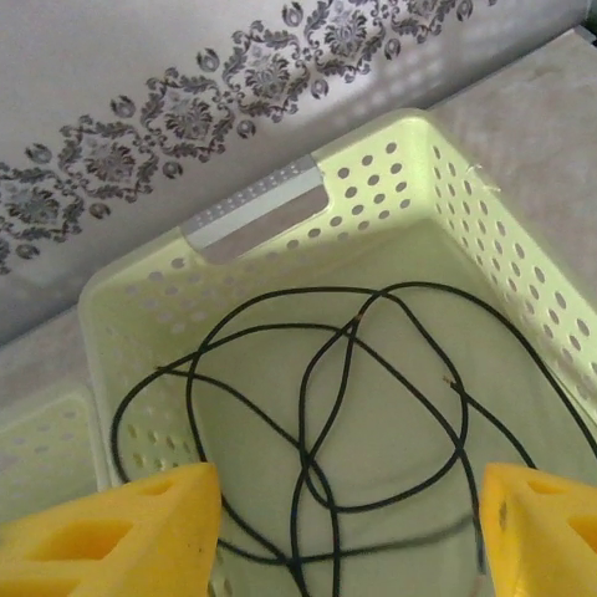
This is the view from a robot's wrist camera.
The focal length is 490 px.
the wallpaper near (107, 118) side-to-side offset ... left 5.8 inches
the yellow basket near (414, 212) sideways distance from gripper ... right 1.7 inches
